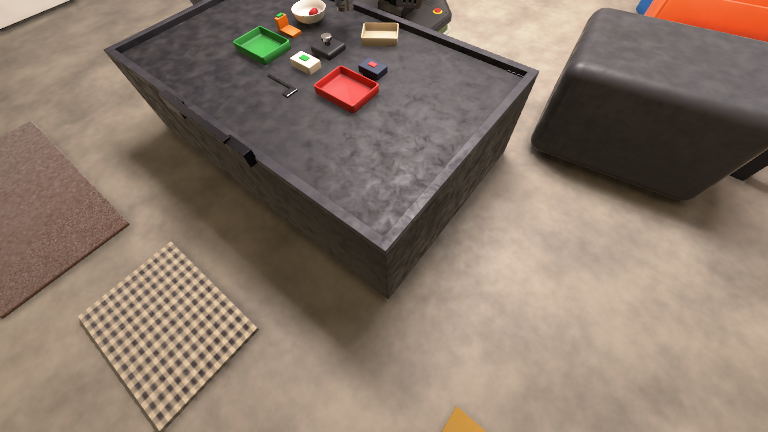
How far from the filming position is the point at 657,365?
954 mm

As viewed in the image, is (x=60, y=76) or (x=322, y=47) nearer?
(x=322, y=47)

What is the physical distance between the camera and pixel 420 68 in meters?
1.127

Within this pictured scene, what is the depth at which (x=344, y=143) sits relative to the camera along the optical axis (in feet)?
3.117

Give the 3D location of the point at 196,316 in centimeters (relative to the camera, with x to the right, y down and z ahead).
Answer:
(-63.4, 34.0, 105.1)

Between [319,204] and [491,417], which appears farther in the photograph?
[491,417]

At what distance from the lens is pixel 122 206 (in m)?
1.320

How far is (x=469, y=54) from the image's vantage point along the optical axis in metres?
1.150

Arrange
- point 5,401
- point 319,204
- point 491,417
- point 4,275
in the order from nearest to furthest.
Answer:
point 319,204 → point 491,417 → point 5,401 → point 4,275

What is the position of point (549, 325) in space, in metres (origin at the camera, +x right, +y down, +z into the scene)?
(0.545, 0.360, 1.023)

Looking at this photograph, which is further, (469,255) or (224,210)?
(224,210)

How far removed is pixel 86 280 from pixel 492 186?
1.613 meters

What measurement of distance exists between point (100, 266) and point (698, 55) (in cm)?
226.8

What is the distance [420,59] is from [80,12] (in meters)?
2.625

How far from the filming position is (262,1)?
55.59 inches

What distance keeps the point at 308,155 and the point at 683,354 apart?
1.310 m

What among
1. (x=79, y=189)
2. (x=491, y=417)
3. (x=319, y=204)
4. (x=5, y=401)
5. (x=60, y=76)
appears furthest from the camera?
(x=60, y=76)

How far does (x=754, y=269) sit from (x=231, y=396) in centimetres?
181.5

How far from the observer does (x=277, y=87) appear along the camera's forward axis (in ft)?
3.598

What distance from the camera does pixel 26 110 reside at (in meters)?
1.659

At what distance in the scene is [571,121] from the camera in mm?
1192

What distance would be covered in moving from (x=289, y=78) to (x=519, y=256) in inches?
41.78

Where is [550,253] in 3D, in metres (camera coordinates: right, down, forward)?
(0.617, 0.139, 1.152)
